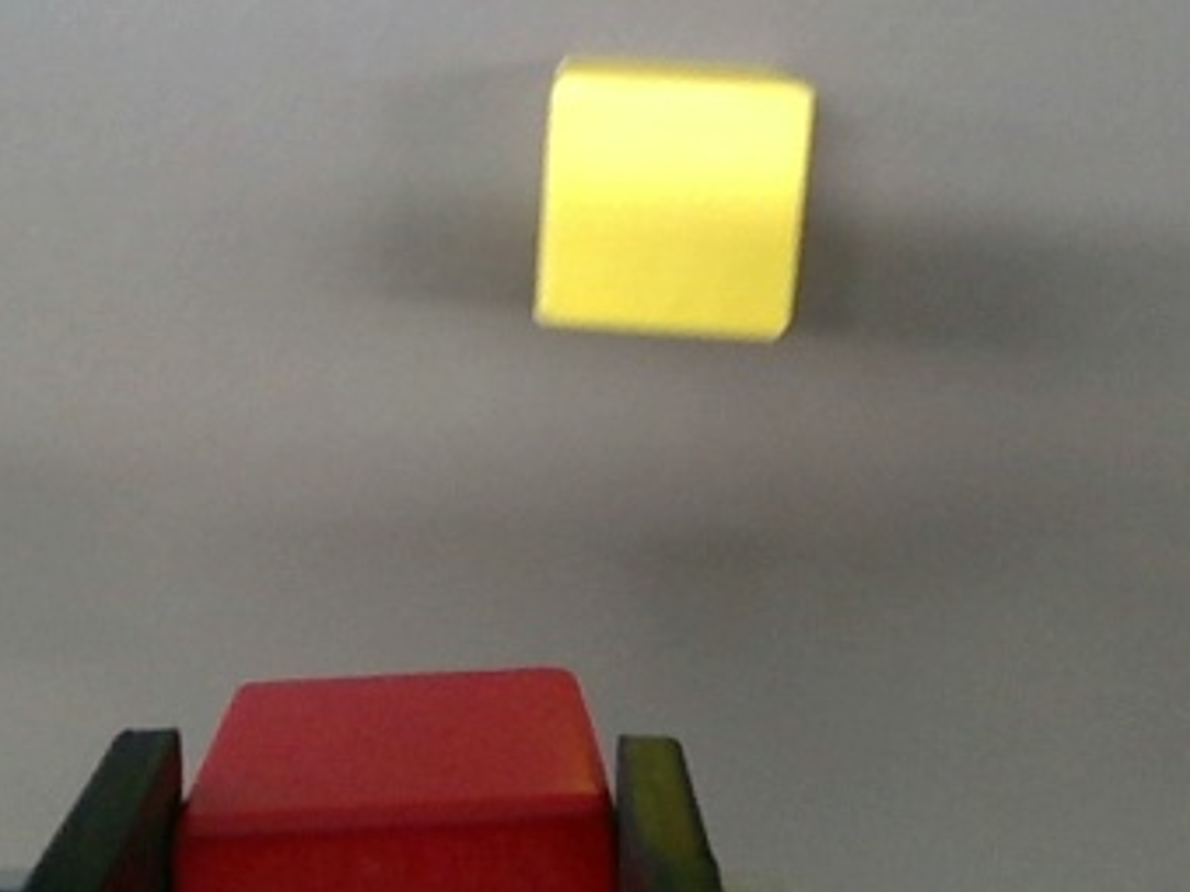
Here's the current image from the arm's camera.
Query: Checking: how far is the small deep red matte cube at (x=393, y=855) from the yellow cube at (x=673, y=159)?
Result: 15.3 centimeters
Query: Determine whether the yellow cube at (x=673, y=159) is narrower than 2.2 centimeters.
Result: no
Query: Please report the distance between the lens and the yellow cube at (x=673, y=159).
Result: 26.3 centimeters
